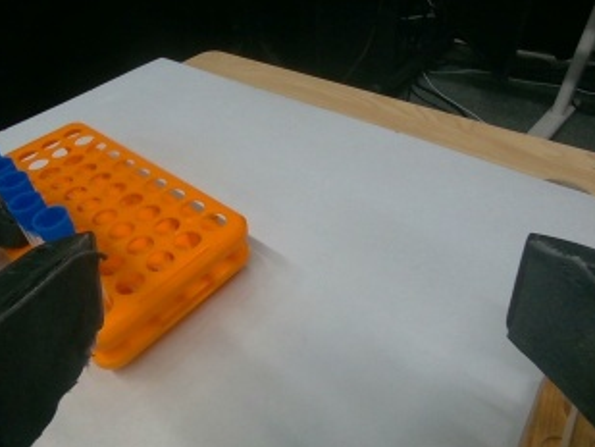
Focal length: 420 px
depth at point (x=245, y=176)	0.394 m
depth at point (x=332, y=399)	0.236 m
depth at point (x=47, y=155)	0.351 m
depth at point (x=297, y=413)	0.231 m
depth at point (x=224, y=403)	0.235 m
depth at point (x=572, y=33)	1.781 m
